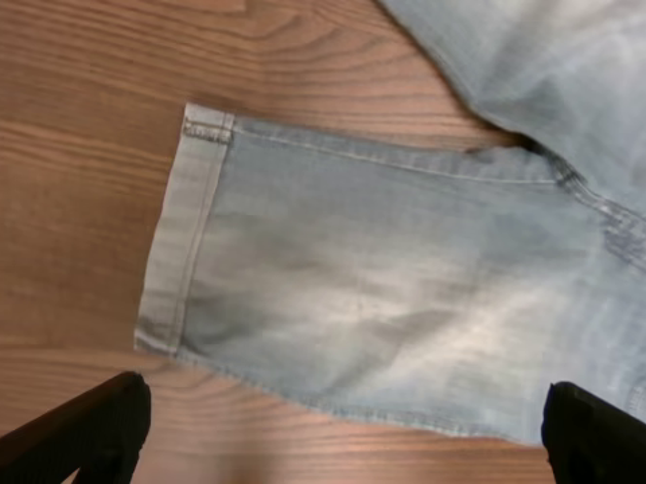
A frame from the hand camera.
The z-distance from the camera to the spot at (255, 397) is 36.9 cm.
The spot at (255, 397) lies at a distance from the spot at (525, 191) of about 28.2 cm.
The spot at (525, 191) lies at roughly 34.8 cm from the camera.
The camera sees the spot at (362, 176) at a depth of 33.9 cm.
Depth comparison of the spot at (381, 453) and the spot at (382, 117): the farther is the spot at (381, 453).
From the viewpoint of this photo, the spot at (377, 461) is 38.7 cm away.
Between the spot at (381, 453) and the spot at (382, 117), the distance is 28.9 cm.
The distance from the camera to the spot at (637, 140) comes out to 34.6 cm.
